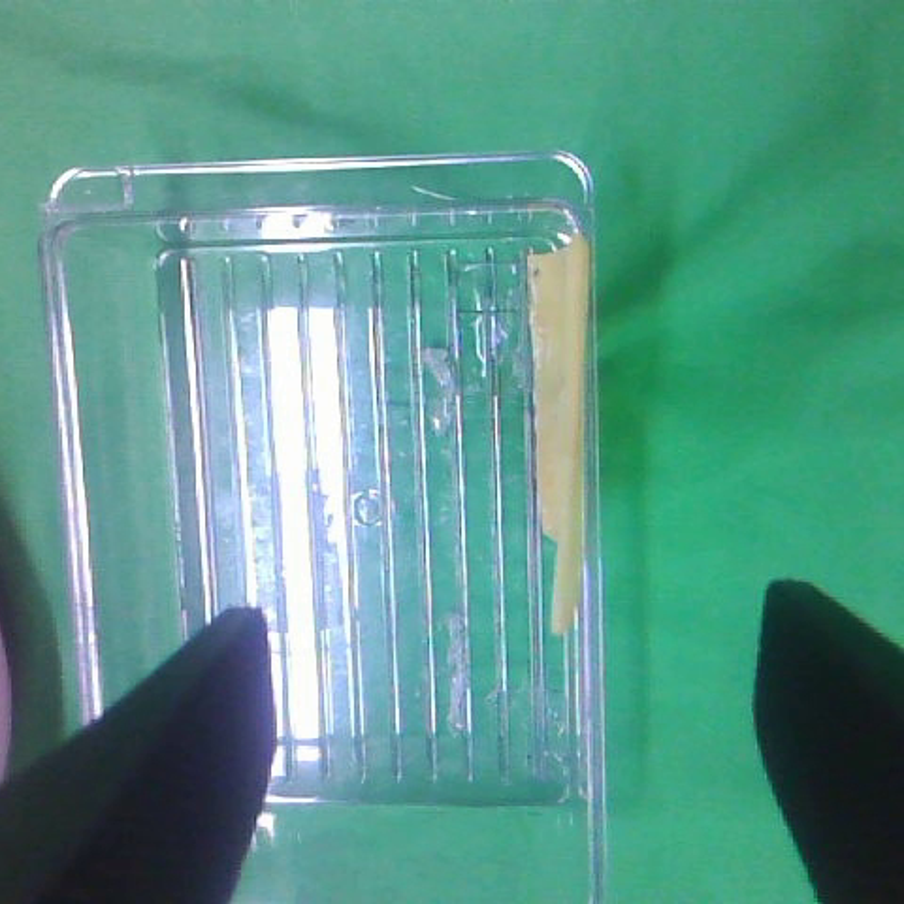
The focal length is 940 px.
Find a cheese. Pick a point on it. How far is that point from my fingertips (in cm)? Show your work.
Where the fingertips would meet: at (497, 660), depth ≈ 12.0 cm
Cheese: at (558, 434), depth ≈ 26.7 cm
Forward = object depth − fingertip depth = 26.7 − 12.0 = 14.7 cm
Right of the fingertips ≈ 1.8 cm
Down from the fingertips ≈ -2.6 cm
Total distance = √(forward² + right² + down²) = √(14.7² + 1.8² + (-2.6)²) = 15.0 cm
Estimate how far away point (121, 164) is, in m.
0.27
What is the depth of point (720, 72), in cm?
26.1
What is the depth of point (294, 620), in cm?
28.5
